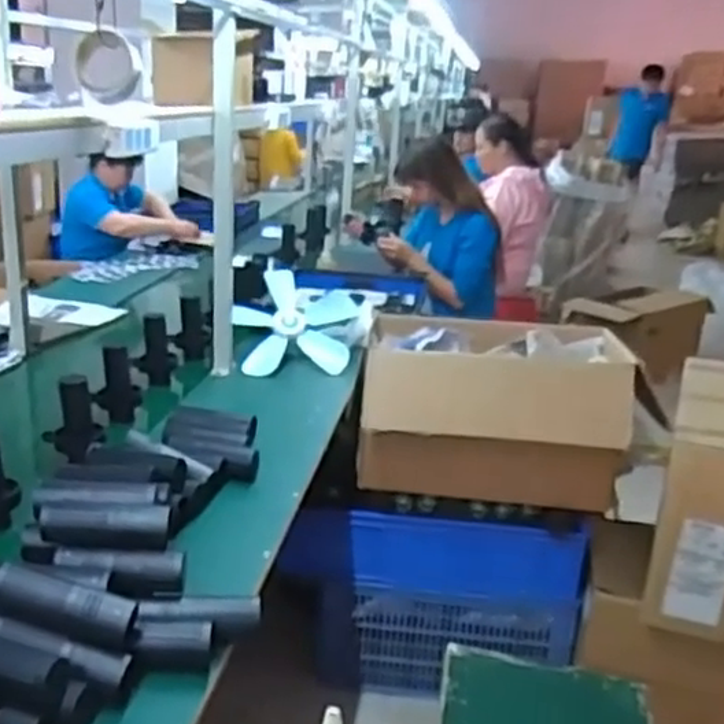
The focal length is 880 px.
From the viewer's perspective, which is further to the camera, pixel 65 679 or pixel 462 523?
pixel 462 523

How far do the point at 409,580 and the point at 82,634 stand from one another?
1258 mm

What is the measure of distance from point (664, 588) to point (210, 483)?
0.950 m

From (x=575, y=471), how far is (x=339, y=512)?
1.735 feet

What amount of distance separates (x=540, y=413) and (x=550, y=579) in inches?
15.62

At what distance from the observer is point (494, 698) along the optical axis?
1.144 metres

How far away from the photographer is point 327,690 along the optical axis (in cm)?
219.0

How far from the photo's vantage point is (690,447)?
70.11 inches

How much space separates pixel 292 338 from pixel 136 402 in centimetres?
53.3

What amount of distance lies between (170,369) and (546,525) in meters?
0.955

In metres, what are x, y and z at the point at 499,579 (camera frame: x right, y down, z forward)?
(0.311, 0.510, 2.089)

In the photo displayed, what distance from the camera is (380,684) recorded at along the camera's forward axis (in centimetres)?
217.4

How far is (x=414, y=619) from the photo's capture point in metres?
2.128

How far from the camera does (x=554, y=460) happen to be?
202.3 centimetres

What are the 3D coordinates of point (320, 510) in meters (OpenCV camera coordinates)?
(-0.103, 0.354, 2.067)

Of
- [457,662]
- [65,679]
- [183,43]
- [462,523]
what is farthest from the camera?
[183,43]

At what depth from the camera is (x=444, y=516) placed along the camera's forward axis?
2074 millimetres

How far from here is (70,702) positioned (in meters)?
0.872

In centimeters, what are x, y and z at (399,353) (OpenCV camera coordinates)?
(7.3, -1.3, 194.7)

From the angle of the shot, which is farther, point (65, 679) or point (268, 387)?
point (268, 387)

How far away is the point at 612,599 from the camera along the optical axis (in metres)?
1.998

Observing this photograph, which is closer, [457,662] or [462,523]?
[457,662]

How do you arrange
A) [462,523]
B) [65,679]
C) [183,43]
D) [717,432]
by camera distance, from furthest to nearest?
[183,43] → [462,523] → [717,432] → [65,679]
